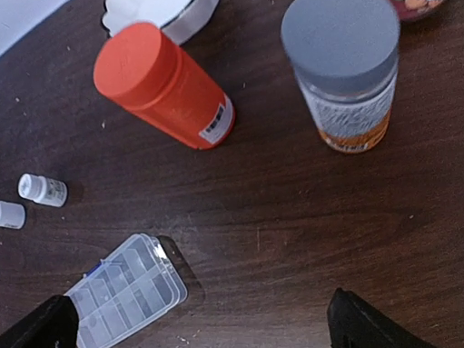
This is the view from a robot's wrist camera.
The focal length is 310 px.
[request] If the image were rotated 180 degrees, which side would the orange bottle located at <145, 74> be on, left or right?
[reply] Right.
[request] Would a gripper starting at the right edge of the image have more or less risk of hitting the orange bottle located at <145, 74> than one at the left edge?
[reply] Less.
